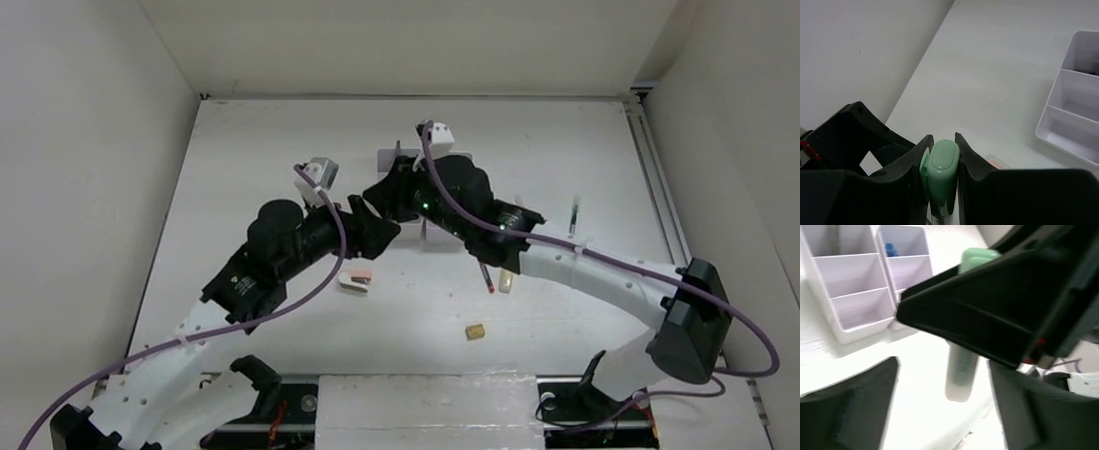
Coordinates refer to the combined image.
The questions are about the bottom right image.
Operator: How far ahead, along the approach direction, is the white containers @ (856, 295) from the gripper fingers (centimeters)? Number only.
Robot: 14.9
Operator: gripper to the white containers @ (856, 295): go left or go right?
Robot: left
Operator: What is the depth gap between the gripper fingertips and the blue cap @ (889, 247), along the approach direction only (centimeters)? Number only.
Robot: 23.1
